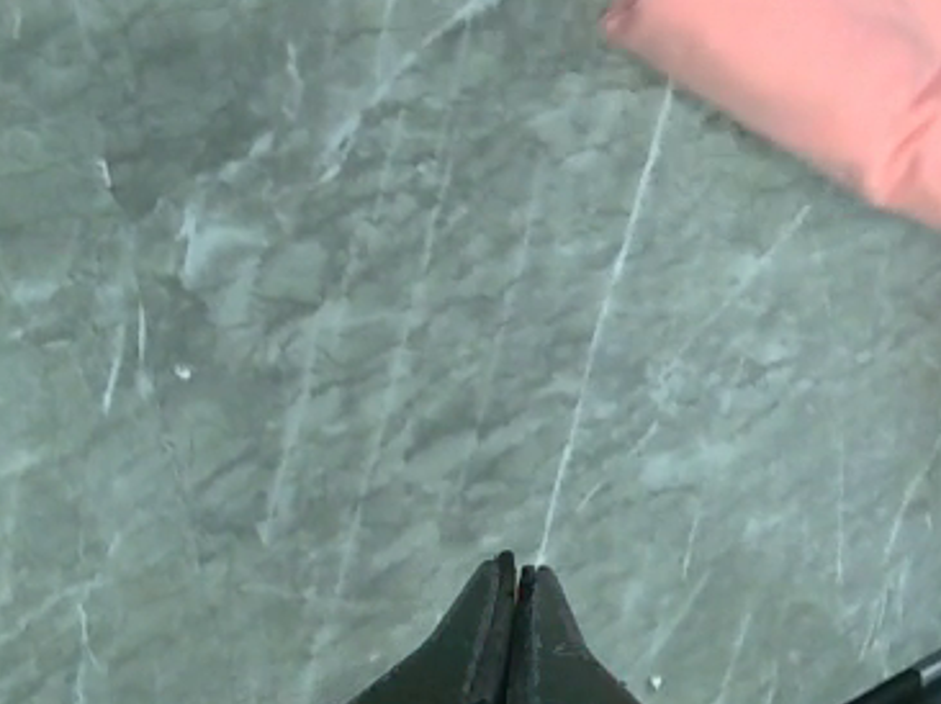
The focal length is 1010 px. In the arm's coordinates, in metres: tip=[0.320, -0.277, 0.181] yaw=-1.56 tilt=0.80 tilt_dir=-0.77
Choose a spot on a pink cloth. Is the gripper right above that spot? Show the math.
Pink cloth: at (916, 11)
Going straight down, the gripper lands at: (186, 359)
Error right in the image: about 0.235 m
Error up in the image: about 0.098 m
Image right, in the arm's axes = (cos(yaw), sin(yaw)) = (cos(-1.56), sin(-1.56)) = (0.011, -1.000)
Image up, in the arm's axes = (-sin(yaw), cos(yaw)) = (1.000, 0.011)
Move = error right * image right + error up * image up = 0.235 * (0.011, -1.000) + 0.098 * (1.000, 0.011) = (0.101, -0.234) m
New position = tip + move = (0.320, -0.277) + (0.101, -0.234) = (0.421, -0.511) m
Distance to move = sqrt(0.101^2 + (-0.234)^2) = 0.255 m
Lined up (within 0.02 m)? 0.255 >= 0.02, so no
